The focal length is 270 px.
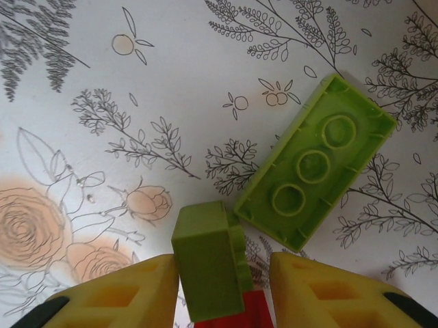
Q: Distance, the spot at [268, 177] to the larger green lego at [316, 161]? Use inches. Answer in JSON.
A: {"estimate_in": 0.8}
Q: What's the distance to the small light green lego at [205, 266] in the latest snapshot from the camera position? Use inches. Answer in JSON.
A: {"estimate_in": 3.4}
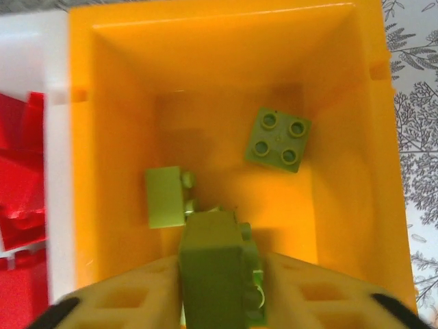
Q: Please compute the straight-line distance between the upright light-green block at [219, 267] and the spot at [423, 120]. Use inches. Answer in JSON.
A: {"estimate_in": 6.7}
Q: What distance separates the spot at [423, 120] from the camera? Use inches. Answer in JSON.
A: {"estimate_in": 6.7}
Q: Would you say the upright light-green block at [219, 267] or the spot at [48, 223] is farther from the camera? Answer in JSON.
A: {"estimate": "spot at [48, 223]"}
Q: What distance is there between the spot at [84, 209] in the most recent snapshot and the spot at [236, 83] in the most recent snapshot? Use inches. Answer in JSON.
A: {"estimate_in": 4.4}
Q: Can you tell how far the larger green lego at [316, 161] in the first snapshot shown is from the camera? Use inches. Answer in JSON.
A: {"estimate_in": 4.1}
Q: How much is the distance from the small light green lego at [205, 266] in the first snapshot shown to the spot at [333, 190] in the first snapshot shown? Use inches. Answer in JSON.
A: {"estimate_in": 2.3}
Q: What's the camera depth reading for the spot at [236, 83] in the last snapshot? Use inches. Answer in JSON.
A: {"estimate_in": 6.5}
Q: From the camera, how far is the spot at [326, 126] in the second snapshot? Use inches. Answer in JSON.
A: {"estimate_in": 5.4}
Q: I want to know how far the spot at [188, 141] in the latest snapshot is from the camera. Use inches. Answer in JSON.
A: {"estimate_in": 6.8}
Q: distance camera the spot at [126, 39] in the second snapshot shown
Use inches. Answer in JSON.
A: {"estimate_in": 4.3}
